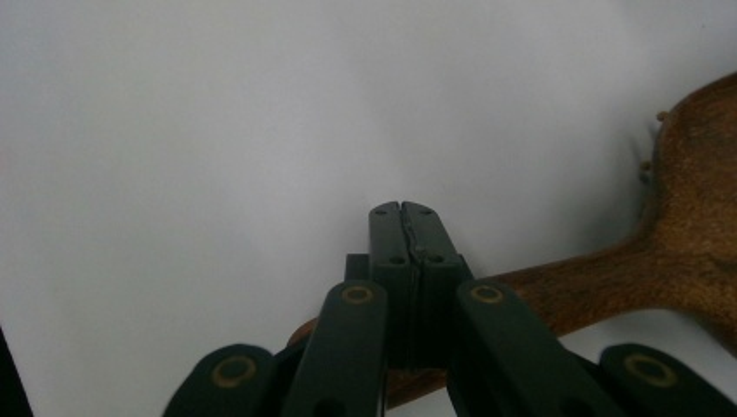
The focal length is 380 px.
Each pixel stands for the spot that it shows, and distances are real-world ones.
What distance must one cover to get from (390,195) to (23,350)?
128 mm

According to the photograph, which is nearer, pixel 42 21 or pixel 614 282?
pixel 614 282

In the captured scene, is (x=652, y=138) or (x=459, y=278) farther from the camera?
(x=652, y=138)

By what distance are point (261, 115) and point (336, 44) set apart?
0.036 m

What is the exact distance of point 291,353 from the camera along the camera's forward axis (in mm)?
65

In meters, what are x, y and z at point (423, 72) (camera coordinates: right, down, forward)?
(0.019, -0.046, 0.129)

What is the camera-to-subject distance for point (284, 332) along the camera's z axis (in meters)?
0.120

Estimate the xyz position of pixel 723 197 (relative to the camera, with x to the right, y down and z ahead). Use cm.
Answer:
(7.6, -0.2, 8.1)

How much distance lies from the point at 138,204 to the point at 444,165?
0.102 meters

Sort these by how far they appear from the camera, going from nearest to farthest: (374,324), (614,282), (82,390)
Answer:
(374,324), (614,282), (82,390)

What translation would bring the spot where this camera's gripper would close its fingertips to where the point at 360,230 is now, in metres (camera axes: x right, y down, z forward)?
(-0.011, 0.001, 0.011)

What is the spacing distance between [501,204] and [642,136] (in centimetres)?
5.3

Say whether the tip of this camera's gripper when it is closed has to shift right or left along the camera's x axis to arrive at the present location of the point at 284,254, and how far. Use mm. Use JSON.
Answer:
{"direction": "left", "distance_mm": 36}

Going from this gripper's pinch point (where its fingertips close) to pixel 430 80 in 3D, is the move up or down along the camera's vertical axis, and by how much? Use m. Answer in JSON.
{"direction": "up", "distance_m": 0.050}

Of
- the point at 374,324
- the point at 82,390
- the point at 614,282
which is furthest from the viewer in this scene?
the point at 82,390

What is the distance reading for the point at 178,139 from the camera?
126 mm

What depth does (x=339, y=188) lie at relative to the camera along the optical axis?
125mm

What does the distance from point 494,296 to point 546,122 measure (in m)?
0.081

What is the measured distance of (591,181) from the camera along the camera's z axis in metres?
0.124

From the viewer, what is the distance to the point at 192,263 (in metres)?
0.123

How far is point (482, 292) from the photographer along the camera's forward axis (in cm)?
7.1

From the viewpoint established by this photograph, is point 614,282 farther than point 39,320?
No

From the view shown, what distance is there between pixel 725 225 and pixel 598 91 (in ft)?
0.210

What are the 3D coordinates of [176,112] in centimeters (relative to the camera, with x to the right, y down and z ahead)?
(-6.5, -3.3, 12.7)

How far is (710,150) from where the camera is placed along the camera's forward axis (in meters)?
0.082

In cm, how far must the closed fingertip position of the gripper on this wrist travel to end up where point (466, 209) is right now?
2.7

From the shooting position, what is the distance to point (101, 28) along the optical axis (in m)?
0.130
